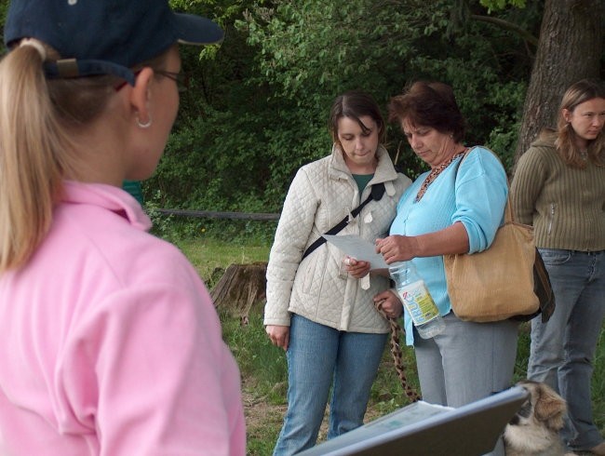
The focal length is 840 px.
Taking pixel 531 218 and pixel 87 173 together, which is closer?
pixel 87 173

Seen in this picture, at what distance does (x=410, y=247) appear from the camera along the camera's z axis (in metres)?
3.42

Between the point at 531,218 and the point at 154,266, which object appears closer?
the point at 154,266

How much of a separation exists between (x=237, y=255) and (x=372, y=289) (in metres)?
9.26

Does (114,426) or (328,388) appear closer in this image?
(114,426)

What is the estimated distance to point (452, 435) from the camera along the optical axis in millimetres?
1528

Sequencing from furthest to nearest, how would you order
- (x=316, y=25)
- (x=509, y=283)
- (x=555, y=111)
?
(x=316, y=25), (x=555, y=111), (x=509, y=283)

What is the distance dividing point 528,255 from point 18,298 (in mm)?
2748

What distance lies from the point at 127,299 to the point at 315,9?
36.6 feet

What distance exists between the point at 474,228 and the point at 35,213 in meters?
2.53

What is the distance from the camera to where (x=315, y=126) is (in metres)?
16.2

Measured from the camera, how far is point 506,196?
3.60 meters

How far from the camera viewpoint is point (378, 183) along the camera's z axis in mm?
4090

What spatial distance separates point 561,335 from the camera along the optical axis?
4.94 metres

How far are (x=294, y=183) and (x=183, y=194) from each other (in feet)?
51.1

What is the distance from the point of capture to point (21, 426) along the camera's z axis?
1142 millimetres

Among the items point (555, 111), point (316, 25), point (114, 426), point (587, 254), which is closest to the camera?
point (114, 426)

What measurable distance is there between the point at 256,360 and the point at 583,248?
2.85 metres

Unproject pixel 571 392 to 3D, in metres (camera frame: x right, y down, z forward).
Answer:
(1.62, 0.99, 5.09)

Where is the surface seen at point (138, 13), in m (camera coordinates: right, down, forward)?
(-0.24, -0.31, 1.21)

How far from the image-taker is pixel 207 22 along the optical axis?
146 centimetres

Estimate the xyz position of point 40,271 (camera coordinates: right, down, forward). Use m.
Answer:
(-0.35, 0.06, 1.11)

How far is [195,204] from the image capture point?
18.7 meters
